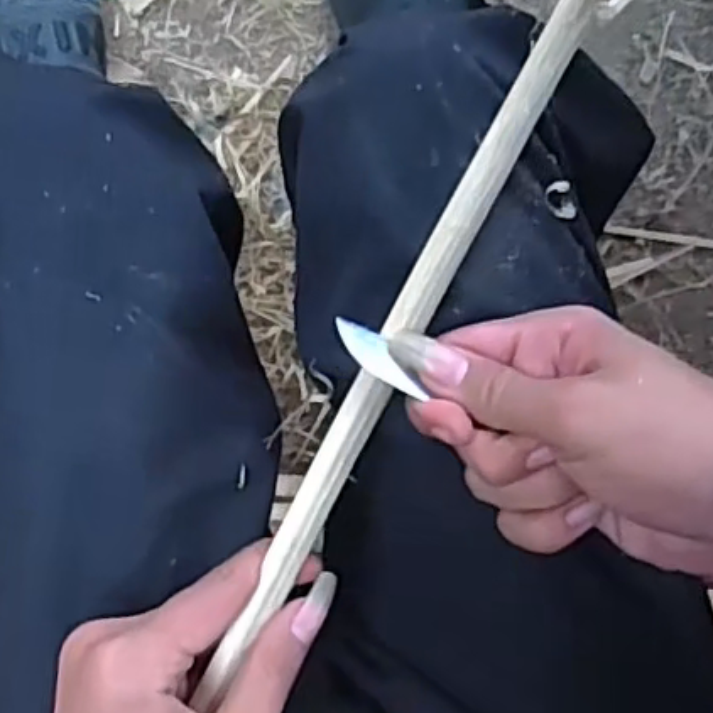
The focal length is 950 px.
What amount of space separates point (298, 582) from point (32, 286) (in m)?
0.140

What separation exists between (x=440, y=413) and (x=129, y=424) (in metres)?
0.112

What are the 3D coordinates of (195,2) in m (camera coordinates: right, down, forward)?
(-0.139, -0.301, 0.810)

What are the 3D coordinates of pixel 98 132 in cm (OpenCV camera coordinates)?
(-9.2, -7.9, 33.3)

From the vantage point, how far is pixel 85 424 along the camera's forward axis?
330 millimetres

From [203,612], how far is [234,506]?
0.226ft

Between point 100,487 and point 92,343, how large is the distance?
5.1 cm

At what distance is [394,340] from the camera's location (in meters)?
0.320

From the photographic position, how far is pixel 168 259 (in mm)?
341

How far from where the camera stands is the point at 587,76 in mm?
425

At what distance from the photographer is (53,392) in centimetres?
32.6

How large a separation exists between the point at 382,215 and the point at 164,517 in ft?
0.451

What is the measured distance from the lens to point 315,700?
1.294 ft

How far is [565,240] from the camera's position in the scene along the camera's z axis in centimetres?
36.5

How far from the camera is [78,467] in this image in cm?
32.9

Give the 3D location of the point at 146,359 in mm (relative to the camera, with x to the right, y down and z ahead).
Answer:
(-76, 1, 336)

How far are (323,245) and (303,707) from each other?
0.192 meters

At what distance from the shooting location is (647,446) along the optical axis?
0.273 metres
